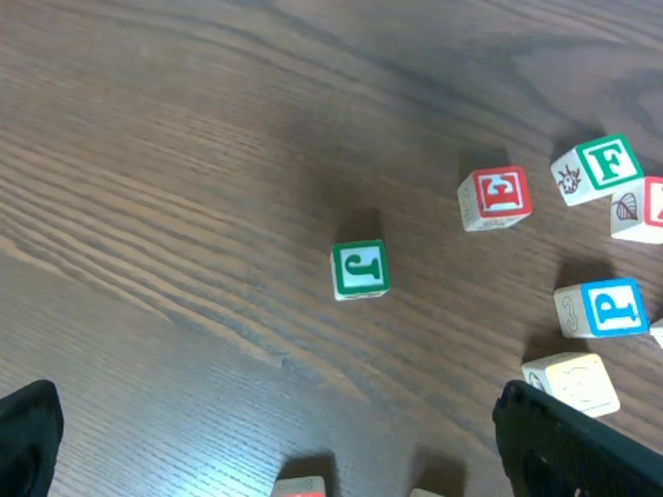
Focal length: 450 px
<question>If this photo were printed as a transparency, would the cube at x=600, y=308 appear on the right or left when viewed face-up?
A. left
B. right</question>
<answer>B</answer>
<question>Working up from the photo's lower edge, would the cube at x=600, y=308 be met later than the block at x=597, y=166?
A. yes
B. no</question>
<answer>B</answer>
